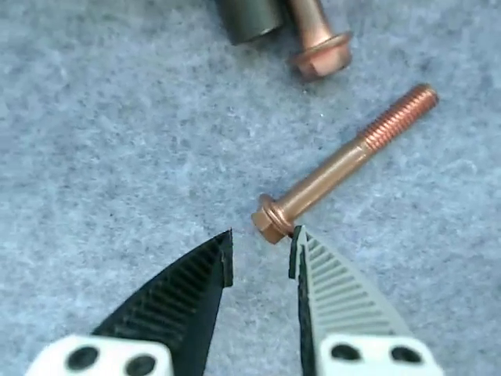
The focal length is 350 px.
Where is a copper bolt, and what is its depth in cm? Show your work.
Location: (344, 160)
Opposite edges: (259, 231), (423, 84)
Size in pixels = sqrt((423 - 259)^2 + (231 - 84)^2) = 220 px
Physical size: about 7.4 cm
Depth = focal length * physical size / size in pixels = 350 * 7.4 / 220 = 11.8 cm
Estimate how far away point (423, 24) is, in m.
0.112
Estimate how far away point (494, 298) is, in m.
0.148
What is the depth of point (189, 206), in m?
0.135
